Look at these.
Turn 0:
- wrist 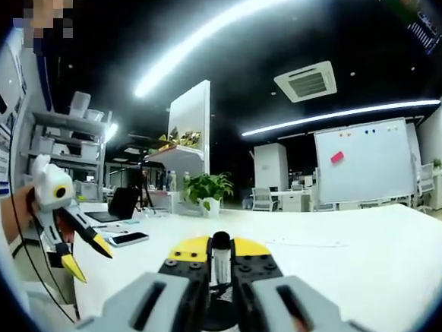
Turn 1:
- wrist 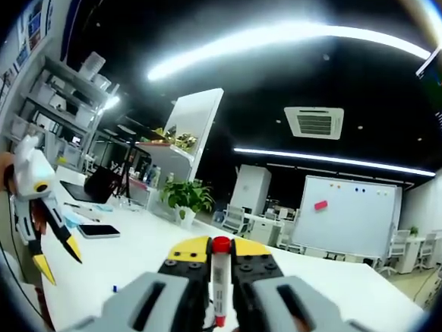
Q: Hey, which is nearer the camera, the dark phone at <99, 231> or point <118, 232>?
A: The dark phone at <99, 231>, I think.
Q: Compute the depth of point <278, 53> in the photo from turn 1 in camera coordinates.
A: Its depth is about 172.0 cm.
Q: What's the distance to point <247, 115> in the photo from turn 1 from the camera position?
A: It's 337.2 cm away.
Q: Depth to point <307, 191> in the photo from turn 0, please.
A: Its depth is about 305.4 cm.
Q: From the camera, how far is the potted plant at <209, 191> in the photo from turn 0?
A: It's 103.9 cm away.
